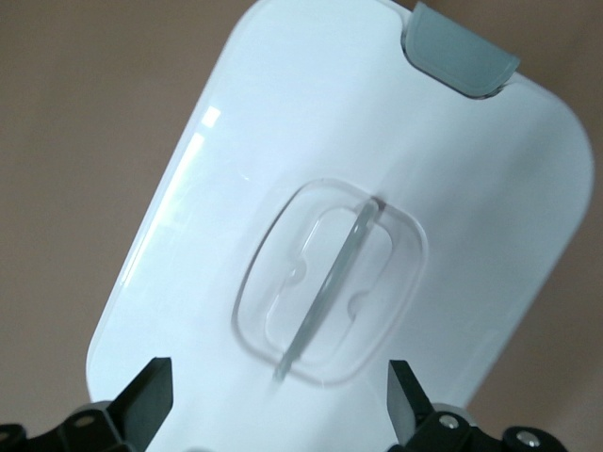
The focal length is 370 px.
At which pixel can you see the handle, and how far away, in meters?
(330, 283), 0.233 meters

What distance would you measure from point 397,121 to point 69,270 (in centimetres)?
36.9

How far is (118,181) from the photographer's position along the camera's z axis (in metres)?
0.374

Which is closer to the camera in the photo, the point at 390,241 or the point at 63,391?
the point at 390,241

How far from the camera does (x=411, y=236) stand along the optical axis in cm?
23.3

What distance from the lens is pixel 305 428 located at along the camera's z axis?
0.814ft

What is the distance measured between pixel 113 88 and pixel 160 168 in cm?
8.9

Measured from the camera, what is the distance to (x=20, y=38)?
0.354 m

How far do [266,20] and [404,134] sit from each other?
0.104 m

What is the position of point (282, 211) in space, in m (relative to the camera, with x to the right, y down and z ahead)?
(-0.014, -0.012, 0.227)

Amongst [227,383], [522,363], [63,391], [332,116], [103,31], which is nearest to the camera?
[332,116]

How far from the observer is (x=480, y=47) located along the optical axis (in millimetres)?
202

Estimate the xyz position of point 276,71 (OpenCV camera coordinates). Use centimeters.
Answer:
(-1.6, -9.3, 21.4)

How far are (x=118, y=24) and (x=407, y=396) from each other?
1.330 ft

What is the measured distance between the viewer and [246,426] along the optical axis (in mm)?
248

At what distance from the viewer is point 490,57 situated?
0.203m

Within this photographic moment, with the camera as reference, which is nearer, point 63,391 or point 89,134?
point 89,134

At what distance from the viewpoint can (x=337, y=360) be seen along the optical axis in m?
0.243
